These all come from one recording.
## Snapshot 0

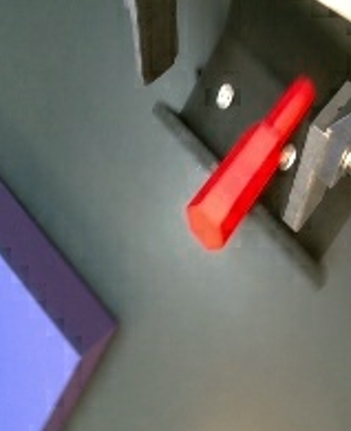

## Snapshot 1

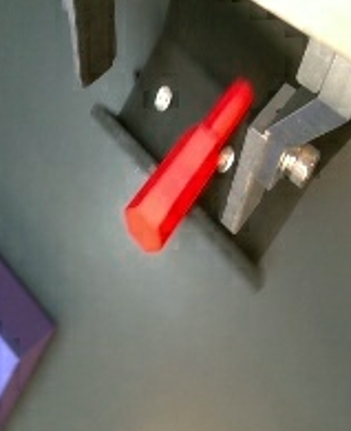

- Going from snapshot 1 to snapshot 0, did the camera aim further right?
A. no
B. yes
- A.
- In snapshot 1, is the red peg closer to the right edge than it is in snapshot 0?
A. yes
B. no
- B.
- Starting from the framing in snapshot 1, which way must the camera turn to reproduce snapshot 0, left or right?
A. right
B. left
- B.
